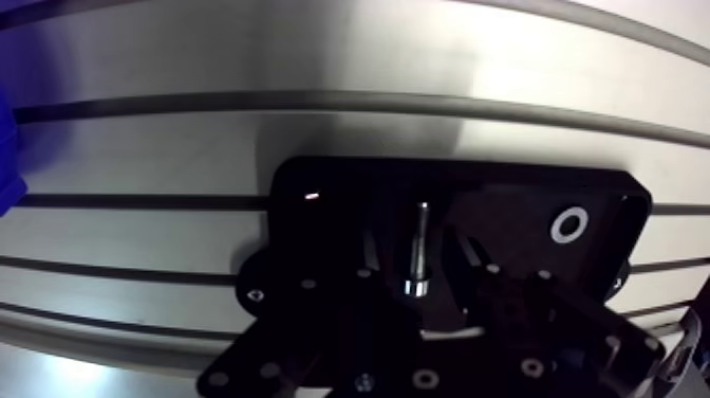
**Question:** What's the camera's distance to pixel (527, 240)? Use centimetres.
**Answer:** 19.7

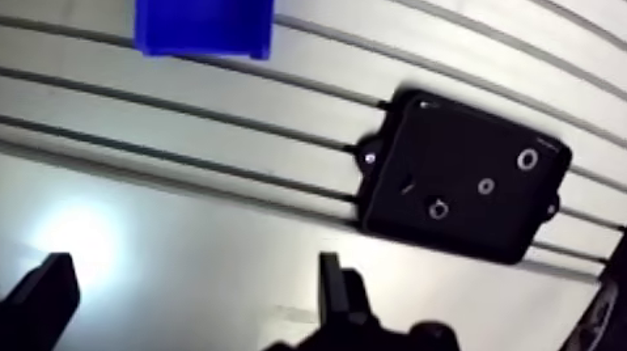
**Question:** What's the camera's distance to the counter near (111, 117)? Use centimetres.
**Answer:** 44.2

